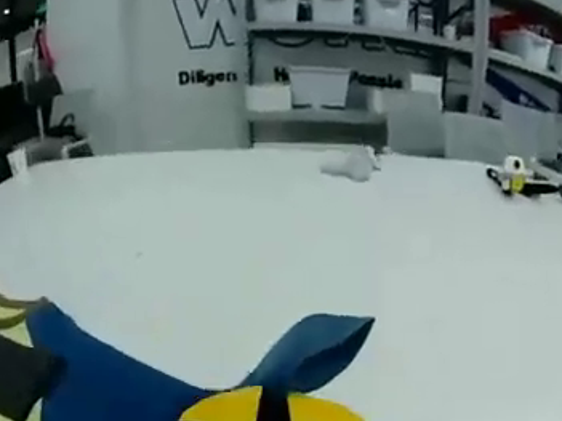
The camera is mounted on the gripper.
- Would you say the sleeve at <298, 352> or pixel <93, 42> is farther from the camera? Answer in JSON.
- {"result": "pixel <93, 42>"}
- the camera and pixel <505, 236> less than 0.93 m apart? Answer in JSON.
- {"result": true}
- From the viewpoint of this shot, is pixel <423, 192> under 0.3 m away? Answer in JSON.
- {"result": false}
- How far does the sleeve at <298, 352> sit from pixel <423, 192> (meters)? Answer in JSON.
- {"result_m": 0.68}
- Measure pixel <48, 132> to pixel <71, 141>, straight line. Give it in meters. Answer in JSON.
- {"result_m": 0.36}
